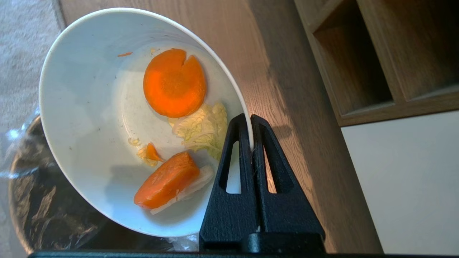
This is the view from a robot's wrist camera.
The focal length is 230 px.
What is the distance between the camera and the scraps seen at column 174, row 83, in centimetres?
13.8 centimetres.
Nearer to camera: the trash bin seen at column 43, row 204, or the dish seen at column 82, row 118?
The dish.
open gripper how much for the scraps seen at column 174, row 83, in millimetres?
40 millimetres.
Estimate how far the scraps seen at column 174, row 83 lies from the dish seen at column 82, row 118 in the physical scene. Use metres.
0.062 metres.
